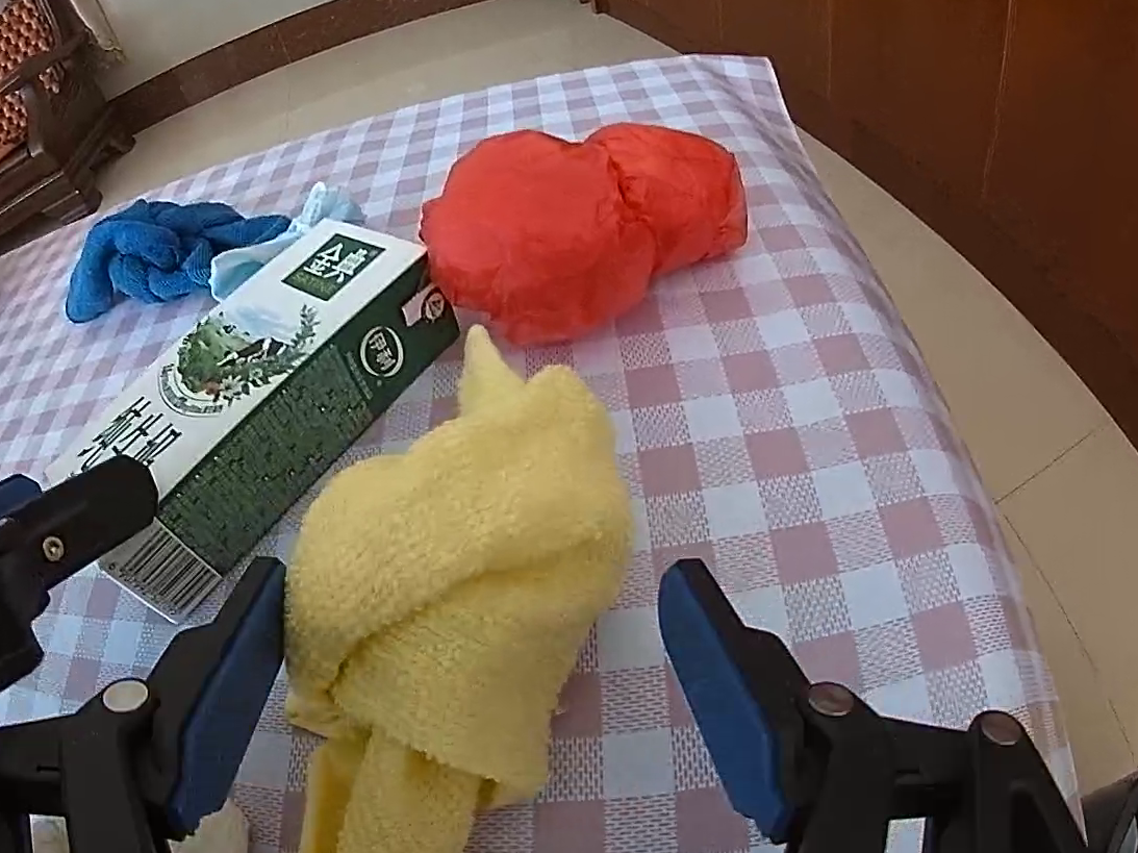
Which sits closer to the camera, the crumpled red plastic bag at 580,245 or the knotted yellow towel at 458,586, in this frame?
knotted yellow towel
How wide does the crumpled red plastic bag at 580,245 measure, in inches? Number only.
2.2
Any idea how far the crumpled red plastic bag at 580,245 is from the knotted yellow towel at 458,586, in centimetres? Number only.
10.4
